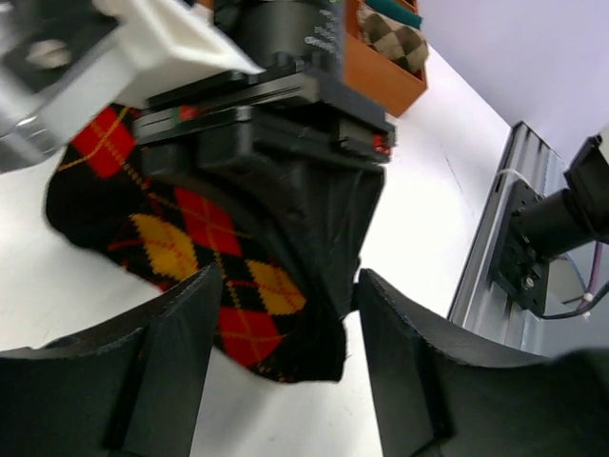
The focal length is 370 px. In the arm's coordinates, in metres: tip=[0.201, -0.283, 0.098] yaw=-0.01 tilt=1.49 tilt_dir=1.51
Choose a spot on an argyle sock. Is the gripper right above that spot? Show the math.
Argyle sock: pixel (204, 243)
Going straight down, the gripper lands at: (224, 332)
Error right in the image ≈ -0.021 m
Error up in the image ≈ 0.051 m
Image right, in the arm's axes = (cos(yaw), sin(yaw)) = (cos(-0.01), sin(-0.01)) = (1.000, -0.010)
Image up, in the arm's axes = (-sin(yaw), cos(yaw)) = (0.010, 1.000)
Move = error right × image right + error up × image up = -0.021 × (1.000, -0.010) + 0.051 × (0.010, 1.000) = (-0.020, 0.051) m
Goal = tip + move = (0.201, -0.283) + (-0.020, 0.051) = (0.181, -0.232) m
Length of the move = √((-0.020)² + 0.051²) = 0.055 m
Lined up (within 0.02 m)? 0.055 ≥ 0.02, so no
